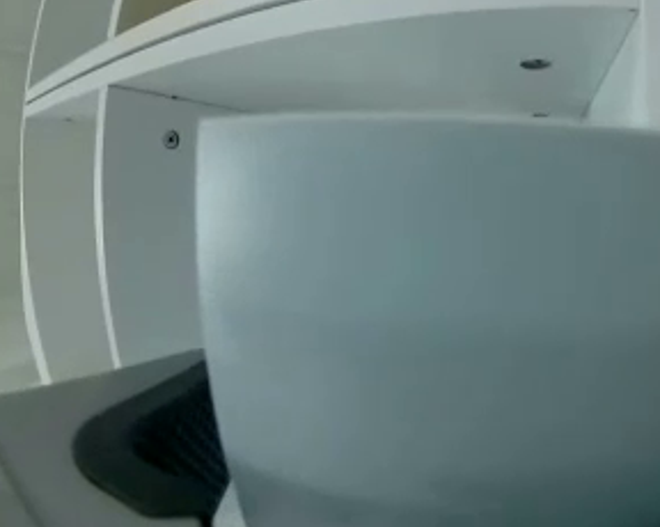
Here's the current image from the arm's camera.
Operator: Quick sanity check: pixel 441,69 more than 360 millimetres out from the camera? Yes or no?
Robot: No.
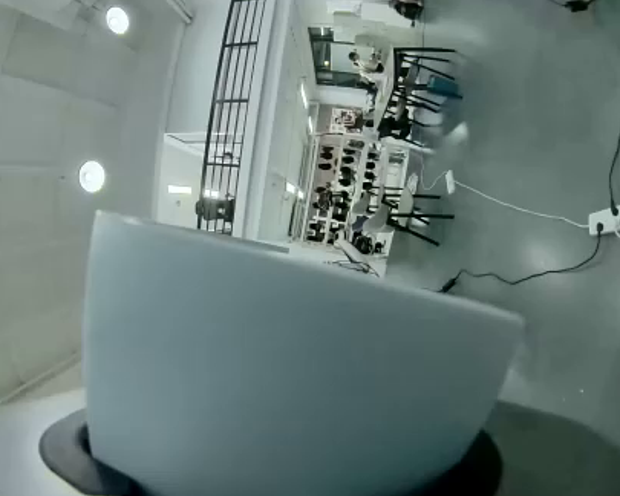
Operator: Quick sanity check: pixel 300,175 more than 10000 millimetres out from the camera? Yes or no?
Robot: No.
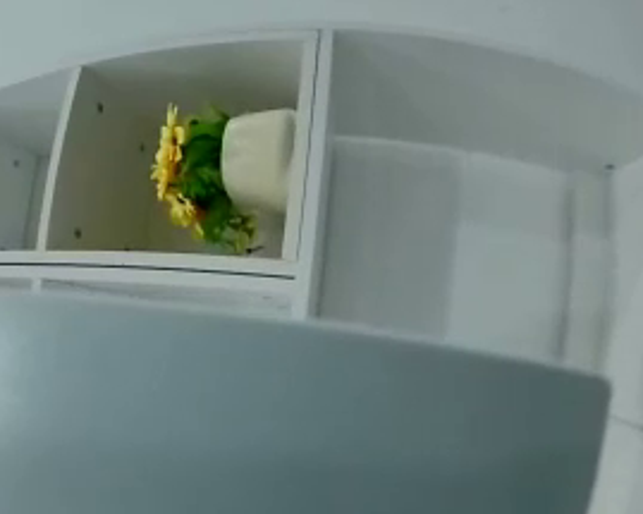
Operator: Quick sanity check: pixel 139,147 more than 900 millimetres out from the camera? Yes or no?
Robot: No.
